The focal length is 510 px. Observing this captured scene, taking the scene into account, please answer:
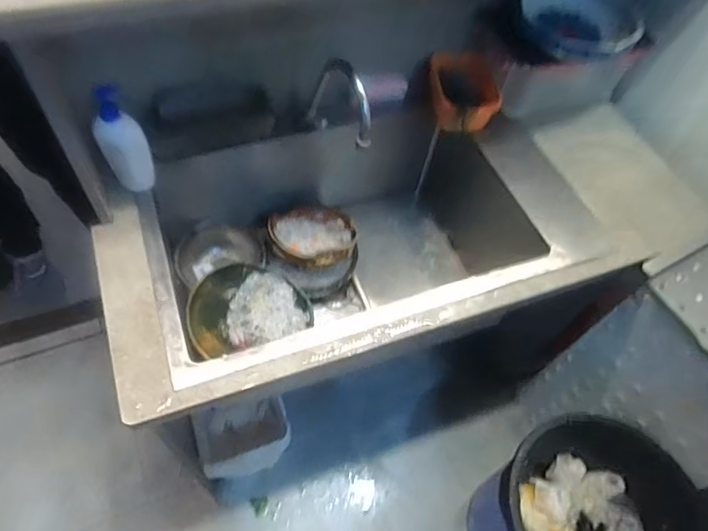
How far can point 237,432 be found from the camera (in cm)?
151.9

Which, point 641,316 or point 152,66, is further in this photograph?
point 641,316

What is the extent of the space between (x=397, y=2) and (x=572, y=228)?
62.1cm

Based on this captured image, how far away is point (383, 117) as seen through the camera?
1.39 metres

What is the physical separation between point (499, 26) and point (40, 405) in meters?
1.77

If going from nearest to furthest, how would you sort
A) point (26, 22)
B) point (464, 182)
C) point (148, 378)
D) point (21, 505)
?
1. point (26, 22)
2. point (148, 378)
3. point (464, 182)
4. point (21, 505)

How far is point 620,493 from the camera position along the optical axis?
138.5 centimetres

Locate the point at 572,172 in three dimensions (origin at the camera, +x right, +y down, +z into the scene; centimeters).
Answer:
(51.0, -21.9, 123.1)

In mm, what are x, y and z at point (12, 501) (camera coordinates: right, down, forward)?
(-1056, 729, 1508)

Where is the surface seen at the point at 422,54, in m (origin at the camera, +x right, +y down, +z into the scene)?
(0.169, -0.524, 1.279)

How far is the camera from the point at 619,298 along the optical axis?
51.52 inches

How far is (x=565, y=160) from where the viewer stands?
125.2 centimetres

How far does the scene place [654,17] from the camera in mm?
1352

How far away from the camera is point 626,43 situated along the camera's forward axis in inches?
44.78

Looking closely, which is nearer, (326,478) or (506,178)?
(506,178)

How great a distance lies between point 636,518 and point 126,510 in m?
1.42

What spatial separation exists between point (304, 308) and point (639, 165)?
0.82 metres

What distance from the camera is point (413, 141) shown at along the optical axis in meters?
1.45

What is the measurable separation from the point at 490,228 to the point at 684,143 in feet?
1.66

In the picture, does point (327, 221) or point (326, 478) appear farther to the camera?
point (326, 478)

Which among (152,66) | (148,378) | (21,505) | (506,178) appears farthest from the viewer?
(21,505)

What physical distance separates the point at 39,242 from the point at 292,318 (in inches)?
53.27

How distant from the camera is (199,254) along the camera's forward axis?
4.357 ft
